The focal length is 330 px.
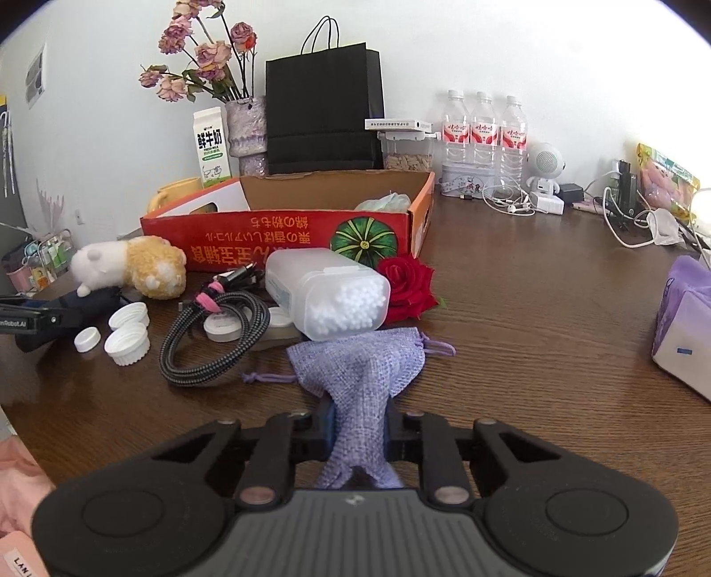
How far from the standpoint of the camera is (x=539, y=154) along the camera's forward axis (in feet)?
1.79

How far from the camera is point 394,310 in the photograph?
0.24 m

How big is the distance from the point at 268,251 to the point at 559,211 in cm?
52.5

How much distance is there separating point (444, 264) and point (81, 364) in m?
0.37

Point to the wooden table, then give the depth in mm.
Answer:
(533, 320), 246 mm

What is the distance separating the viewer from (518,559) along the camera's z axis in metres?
0.04

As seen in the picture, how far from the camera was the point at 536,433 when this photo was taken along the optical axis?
0.513ft

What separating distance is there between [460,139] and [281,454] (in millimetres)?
707

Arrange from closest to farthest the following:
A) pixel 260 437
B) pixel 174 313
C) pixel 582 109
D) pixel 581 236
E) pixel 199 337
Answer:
pixel 260 437 → pixel 199 337 → pixel 174 313 → pixel 581 236 → pixel 582 109

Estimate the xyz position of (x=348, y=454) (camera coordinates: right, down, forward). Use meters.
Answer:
(-0.003, 0.049, 0.114)

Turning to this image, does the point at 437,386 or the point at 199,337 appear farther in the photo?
the point at 199,337

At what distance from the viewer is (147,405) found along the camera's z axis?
185 millimetres

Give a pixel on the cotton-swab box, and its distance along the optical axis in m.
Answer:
(329, 298), 0.209 m

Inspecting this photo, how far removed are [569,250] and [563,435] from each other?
12.59 inches

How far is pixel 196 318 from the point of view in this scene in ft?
0.80

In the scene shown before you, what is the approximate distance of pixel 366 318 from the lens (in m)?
0.22

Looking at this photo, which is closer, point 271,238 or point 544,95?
point 271,238

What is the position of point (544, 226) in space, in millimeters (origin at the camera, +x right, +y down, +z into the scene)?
(301, -152, 456)

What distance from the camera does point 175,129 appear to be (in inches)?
32.20

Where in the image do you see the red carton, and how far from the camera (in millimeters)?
(285,240), 293 millimeters
